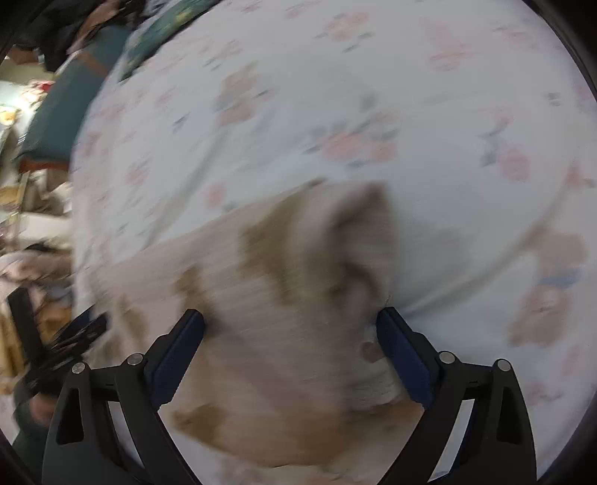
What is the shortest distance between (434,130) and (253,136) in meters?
0.11

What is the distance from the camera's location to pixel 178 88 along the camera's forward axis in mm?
198

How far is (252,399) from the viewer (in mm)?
104

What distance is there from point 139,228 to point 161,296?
10.4cm

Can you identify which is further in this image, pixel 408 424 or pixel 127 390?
pixel 408 424

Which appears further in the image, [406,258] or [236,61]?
[236,61]

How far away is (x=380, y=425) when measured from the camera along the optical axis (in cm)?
8.8

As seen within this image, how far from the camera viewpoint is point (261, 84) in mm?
140

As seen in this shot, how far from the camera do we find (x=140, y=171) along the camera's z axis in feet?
0.68

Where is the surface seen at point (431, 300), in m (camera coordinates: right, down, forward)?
(0.063, 0.023, 0.087)

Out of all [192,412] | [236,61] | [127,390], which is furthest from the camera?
[236,61]

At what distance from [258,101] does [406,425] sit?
22.5cm

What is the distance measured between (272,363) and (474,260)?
0.11 m

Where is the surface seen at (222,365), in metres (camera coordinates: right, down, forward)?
(-0.036, 0.063, 0.109)

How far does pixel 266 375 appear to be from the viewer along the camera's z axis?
0.10m

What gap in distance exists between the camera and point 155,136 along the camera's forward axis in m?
0.20

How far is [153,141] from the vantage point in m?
0.20

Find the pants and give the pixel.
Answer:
(291, 269)
